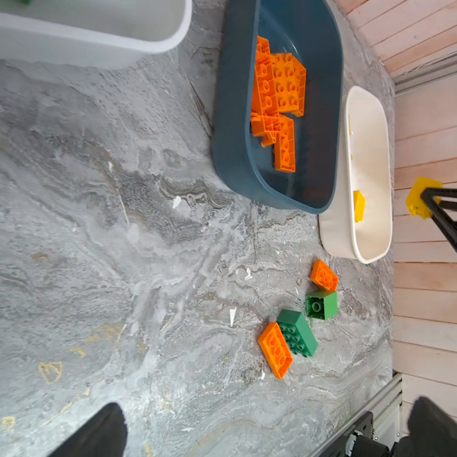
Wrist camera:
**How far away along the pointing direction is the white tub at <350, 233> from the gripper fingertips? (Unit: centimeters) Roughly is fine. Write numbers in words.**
Thirty-two centimetres.

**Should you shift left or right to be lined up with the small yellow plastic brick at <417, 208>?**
Right.

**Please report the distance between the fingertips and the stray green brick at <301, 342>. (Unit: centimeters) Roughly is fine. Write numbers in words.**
Thirty centimetres.

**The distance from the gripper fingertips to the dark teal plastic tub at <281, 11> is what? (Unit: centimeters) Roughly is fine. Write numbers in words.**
Forty-two centimetres.

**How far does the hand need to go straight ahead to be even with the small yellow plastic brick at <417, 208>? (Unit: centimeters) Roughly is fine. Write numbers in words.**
Thirty-two centimetres.

